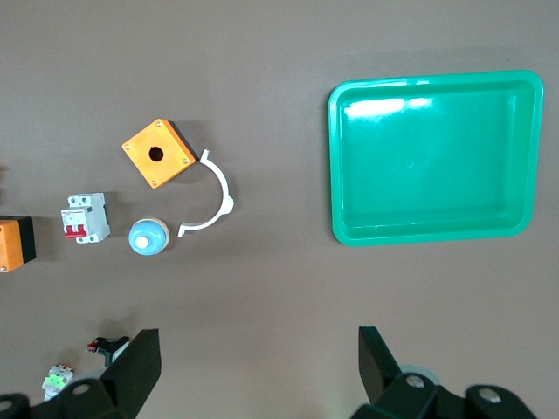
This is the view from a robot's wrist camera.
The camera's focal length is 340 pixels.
When the spot at 434,51 and the spot at 236,363 are compared by distance to the camera, the closer is the spot at 434,51.
The spot at 196,248 lies at roughly twenty-three inches from the camera.
Measured in 3D, the distance from the spot at 196,248 to the spot at 322,65 is fifteen inches.
